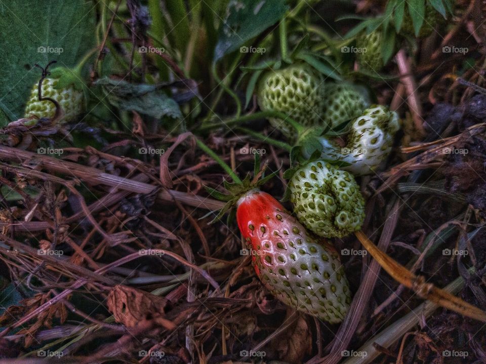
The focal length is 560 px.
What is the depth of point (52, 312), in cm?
15.8
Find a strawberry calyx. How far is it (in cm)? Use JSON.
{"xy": [237, 183], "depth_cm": 16.1}
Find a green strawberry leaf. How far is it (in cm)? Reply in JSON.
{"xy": [139, 98], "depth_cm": 17.5}
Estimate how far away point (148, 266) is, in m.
0.170
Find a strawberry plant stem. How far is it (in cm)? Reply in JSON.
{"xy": [257, 117], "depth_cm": 17.5}
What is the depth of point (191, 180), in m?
0.176
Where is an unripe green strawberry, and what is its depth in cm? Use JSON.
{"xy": [292, 259], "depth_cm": 15.2}
